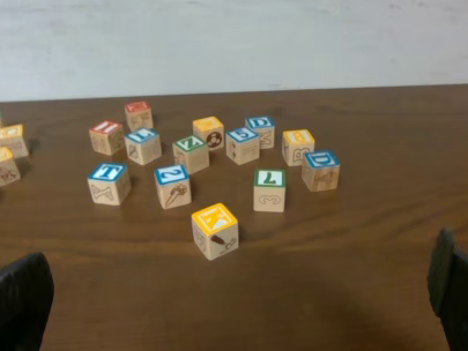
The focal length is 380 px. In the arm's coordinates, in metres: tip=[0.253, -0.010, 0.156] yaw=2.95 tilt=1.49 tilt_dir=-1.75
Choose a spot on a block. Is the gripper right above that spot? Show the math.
Block: at (213, 221)
Going straight down, the gripper lands: below the image
Error right in the image: about -0.026 m
Error up in the image: about 0.174 m
Image right, in the arm's axes = (cos(yaw), sin(yaw)) = (cos(2.95), sin(2.95)) = (-0.982, 0.190)
Image up, in the arm's axes = (-sin(yaw), cos(yaw)) = (-0.190, -0.982)
Move = error right * image right + error up * image up = -0.026 * (-0.982, 0.190) + 0.174 * (-0.190, -0.982) = (-0.008, -0.176) m
Goal = tip + move = (0.253, -0.010) + (-0.008, -0.176) = (0.245, -0.186) m
Length of the move = sqrt((-0.008)^2 + (-0.176)^2) = 0.176 m
Lined up (within 0.02 m)? 0.176 >= 0.02, so no
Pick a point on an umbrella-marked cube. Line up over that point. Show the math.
Umbrella-marked cube: at (321, 166)
Going straight down, the gripper lands: below the image
Error right in the image: about 0.078 m
Error up in the image: about 0.256 m
Image right, in the arm's axes = (cos(yaw), sin(yaw)) = (cos(2.95), sin(2.95)) = (-0.982, 0.190)
Image up, in the arm's axes = (-sin(yaw), cos(yaw)) = (-0.190, -0.982)
Move = error right * image right + error up * image up = 0.078 * (-0.982, 0.190) + 0.256 * (-0.190, -0.982) = (-0.125, -0.237) m
Goal = tip + move = (0.253, -0.010) + (-0.125, -0.237) = (0.128, -0.247) m
Length of the move = sqrt((-0.125)^2 + (-0.237)^2) = 0.268 m
Already lined up (within 0.02 m)? 0.268 >= 0.02, so no
